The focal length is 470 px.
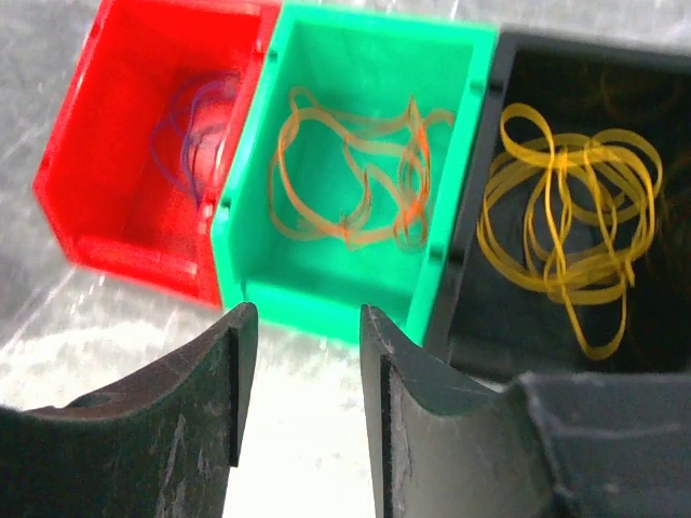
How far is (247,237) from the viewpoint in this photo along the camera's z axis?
0.268 metres

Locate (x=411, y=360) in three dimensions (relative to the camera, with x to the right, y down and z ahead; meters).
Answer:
(0.013, 0.020, 0.094)

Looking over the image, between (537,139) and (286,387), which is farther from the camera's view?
(286,387)

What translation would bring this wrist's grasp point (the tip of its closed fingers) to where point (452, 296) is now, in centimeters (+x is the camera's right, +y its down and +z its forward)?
(6.3, 0.0, 7.5)

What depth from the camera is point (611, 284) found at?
27.3cm

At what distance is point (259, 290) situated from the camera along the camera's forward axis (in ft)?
0.895

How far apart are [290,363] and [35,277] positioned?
8.41 inches

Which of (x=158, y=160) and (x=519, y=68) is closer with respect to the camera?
(x=519, y=68)

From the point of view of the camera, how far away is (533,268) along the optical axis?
28.7 centimetres

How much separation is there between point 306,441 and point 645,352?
7.90 inches

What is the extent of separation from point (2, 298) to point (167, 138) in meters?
0.179

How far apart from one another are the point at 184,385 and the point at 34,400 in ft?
1.084

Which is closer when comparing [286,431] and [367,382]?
[367,382]

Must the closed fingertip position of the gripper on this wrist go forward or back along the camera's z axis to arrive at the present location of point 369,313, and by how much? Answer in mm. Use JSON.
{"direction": "back", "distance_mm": 19}

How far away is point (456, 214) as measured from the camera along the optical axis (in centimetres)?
23.2

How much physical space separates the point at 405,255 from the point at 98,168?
0.211 metres

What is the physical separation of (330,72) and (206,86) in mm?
112

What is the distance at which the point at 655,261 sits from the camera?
0.261m

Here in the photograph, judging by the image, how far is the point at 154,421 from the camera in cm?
6.1

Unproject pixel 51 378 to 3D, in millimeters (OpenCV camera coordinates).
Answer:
(-215, 87, 331)

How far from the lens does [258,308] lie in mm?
278

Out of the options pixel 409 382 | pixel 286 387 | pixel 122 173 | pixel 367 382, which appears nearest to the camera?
pixel 409 382

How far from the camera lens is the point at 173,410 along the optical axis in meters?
0.069

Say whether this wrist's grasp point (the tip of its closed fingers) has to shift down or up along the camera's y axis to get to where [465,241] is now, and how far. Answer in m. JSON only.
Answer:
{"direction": "up", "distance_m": 0.026}

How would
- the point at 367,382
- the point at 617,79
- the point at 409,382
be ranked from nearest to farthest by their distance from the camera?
the point at 409,382
the point at 367,382
the point at 617,79

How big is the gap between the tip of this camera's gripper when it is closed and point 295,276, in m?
0.166

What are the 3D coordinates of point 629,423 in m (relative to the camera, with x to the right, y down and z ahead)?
(0.019, 0.011, 0.032)
